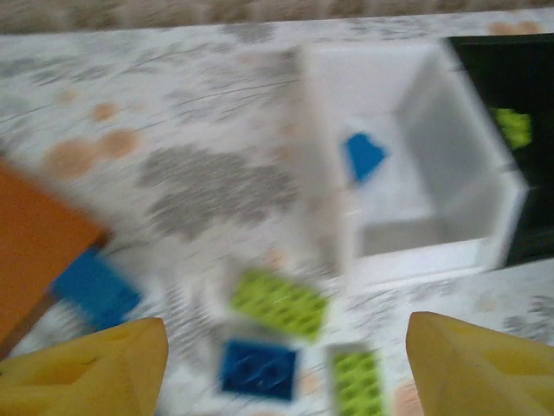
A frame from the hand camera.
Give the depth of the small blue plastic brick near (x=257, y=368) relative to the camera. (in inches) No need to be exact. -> Around 8in
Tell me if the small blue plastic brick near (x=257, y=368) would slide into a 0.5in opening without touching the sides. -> Nope
